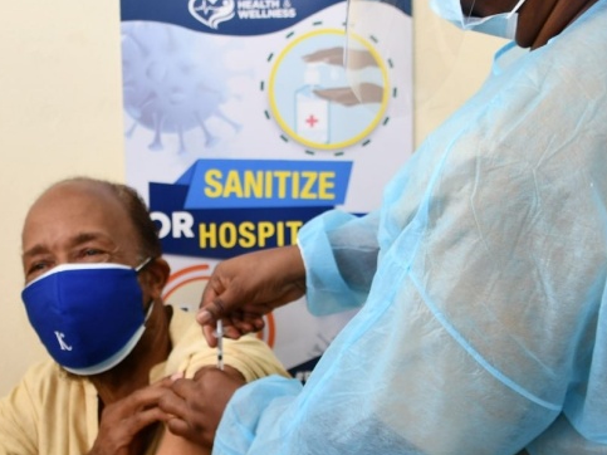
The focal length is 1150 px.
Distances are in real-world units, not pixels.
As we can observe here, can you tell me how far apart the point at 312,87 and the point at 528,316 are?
1.06 m

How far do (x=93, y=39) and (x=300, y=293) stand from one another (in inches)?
26.1

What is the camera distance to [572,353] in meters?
1.05

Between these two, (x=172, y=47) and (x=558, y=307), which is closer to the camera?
(x=558, y=307)

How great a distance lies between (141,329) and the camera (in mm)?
1671

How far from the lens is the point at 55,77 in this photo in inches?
79.3

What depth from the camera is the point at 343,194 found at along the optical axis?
204 cm

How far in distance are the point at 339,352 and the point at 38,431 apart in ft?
2.74

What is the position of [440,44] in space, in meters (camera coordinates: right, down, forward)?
(0.23, -0.31, 1.98)

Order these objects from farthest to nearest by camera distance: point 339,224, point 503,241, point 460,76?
1. point 460,76
2. point 339,224
3. point 503,241

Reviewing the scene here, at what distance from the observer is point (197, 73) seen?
2016mm

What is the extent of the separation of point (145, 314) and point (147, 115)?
47cm

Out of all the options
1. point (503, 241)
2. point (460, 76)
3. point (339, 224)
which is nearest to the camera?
point (503, 241)

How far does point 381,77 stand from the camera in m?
2.03

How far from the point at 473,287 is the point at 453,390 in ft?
0.31

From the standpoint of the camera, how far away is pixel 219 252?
2.05 metres

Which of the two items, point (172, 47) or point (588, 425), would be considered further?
point (172, 47)

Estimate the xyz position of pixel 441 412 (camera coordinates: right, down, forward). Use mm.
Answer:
(123, 167, 1051)

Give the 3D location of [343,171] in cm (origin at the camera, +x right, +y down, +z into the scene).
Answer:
(7, -10, 203)

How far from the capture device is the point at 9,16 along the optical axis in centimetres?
200

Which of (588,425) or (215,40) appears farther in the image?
(215,40)

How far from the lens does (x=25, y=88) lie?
79.4 inches

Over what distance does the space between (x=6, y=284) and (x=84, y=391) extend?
37 centimetres
